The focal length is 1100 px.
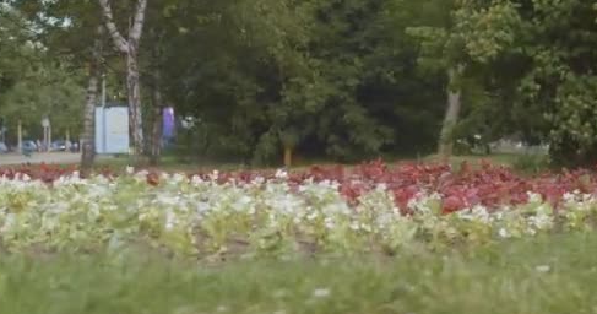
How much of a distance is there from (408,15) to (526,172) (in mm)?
15048

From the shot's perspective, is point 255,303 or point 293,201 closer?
point 255,303

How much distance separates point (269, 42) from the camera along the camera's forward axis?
2916 cm

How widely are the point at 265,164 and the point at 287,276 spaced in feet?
96.0

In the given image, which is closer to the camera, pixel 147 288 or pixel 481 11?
pixel 147 288

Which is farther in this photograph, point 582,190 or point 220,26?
point 220,26

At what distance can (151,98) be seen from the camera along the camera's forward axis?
37.5 metres

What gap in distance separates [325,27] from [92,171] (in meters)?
18.9

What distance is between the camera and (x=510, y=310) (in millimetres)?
4450

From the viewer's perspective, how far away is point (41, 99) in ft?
232

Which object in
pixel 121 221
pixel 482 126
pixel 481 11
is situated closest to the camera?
pixel 121 221

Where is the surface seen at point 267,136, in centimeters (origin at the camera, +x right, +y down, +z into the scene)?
(-95, -63, 3442)

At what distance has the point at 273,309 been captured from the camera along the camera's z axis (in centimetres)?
450

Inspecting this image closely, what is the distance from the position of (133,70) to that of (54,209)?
14517mm

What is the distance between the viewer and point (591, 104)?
17.6 meters

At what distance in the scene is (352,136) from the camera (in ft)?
113

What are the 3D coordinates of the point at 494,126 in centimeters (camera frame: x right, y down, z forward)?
(407, -62, 2285)

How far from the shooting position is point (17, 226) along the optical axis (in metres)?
7.85

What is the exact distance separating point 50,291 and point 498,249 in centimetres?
337

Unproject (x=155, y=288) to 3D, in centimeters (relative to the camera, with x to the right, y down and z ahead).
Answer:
(-64, 58, 490)

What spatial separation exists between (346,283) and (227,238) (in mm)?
3283

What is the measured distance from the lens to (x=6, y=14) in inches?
897

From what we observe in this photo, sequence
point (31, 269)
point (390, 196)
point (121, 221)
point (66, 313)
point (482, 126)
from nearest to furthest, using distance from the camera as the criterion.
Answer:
1. point (66, 313)
2. point (31, 269)
3. point (121, 221)
4. point (390, 196)
5. point (482, 126)
